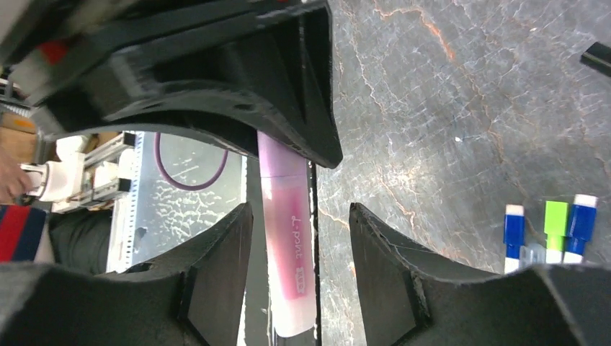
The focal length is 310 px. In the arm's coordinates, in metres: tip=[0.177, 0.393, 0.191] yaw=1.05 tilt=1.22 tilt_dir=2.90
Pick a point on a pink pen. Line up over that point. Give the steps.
Pink pen: pixel (283, 163)
Going straight down, the gripper lands at: (300, 209)
Offset right in the image ≈ -0.001 m
Offset up in the image ≈ 0.020 m
Image right, in the arm's axes = (cos(yaw), sin(yaw)) = (cos(1.05), sin(1.05)) = (0.498, 0.867)
Image up, in the arm's axes = (-sin(yaw), cos(yaw)) = (-0.867, 0.498)
Move = offset right · image right + offset up · image up = -0.001 · (0.498, 0.867) + 0.020 · (-0.867, 0.498) = (-0.018, 0.009) m
Target = tip + move = (0.177, 0.393) + (-0.018, 0.009) = (0.159, 0.402) m
Length of the move = √((-0.018)² + 0.009²) = 0.02012 m
Already lined up (within 0.02 m)? 0.02012 ≥ 0.02, so no
